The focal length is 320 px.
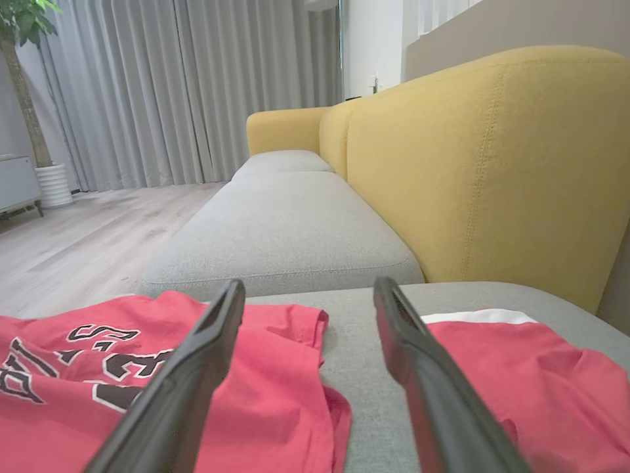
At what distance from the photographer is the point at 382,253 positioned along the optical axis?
638mm

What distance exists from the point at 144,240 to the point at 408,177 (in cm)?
162.1

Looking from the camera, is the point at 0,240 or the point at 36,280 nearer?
the point at 36,280

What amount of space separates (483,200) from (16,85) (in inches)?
139.46

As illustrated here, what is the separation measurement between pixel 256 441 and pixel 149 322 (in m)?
0.175

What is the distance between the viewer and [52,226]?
221.4 centimetres

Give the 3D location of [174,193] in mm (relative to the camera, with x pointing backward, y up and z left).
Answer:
(-3085, 408, 1341)

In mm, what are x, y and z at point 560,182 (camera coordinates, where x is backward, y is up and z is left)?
(-500, 81, -372)

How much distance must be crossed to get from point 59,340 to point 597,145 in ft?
2.399

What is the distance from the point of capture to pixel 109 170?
135.74 inches

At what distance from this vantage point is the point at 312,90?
133.91 inches

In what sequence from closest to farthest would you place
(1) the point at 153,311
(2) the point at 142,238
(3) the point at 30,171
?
(1) the point at 153,311 → (2) the point at 142,238 → (3) the point at 30,171

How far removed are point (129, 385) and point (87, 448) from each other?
0.046 meters

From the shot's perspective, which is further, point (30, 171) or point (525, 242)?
point (30, 171)

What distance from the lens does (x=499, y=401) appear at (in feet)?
0.600

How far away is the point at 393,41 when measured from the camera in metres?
1.756

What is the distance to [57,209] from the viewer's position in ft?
8.986

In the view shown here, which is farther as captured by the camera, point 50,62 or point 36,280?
point 50,62

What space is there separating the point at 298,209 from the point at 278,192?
0.244 meters

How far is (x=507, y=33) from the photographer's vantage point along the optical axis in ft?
2.900

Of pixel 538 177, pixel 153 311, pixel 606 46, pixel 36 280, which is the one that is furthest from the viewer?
pixel 36 280

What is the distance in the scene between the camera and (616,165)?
49.8cm

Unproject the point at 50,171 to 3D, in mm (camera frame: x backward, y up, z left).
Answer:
(-2693, 561, 2257)
